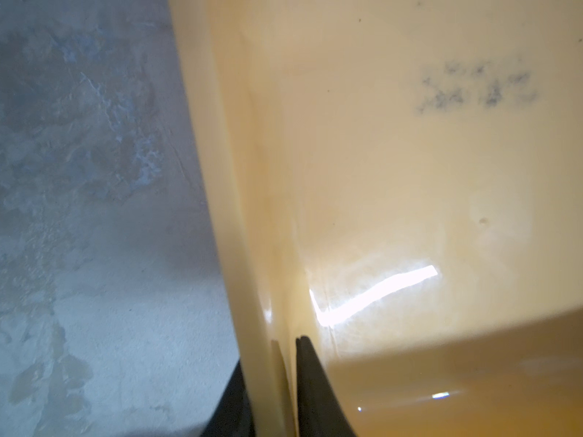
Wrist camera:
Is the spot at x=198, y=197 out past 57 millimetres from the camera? yes
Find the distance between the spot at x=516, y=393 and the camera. Around 144 millimetres.
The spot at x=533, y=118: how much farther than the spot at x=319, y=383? 53 millimetres behind.
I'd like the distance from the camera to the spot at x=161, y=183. I'd estimate 121 millimetres.
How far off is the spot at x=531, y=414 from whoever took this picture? Roughly 140 millimetres from the viewpoint.
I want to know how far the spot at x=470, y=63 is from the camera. It's 117 millimetres away.
